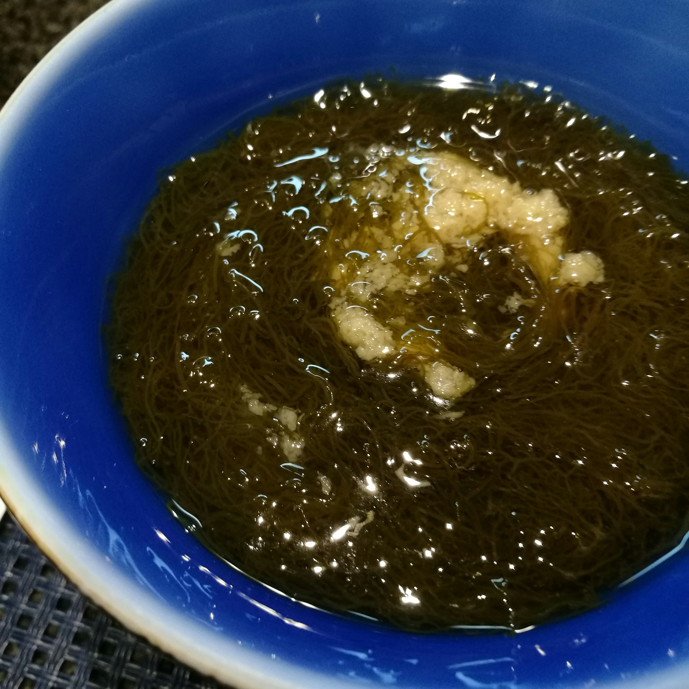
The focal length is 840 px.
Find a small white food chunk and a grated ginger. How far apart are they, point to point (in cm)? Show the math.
Small white food chunk: pixel (362, 331), depth ≈ 11.3 cm
Grated ginger: pixel (429, 242), depth ≈ 11.9 cm
Gap in the image plane ≈ 1.6 cm
Depth gap = 11.9 − 11.3 = 0.6 cm
Distance = √(gap in the image plane² + depth gap²) = √(1.6² + 0.6²) = 1.7 cm
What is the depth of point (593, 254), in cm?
11.8
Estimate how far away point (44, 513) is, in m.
0.083
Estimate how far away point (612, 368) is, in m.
0.112
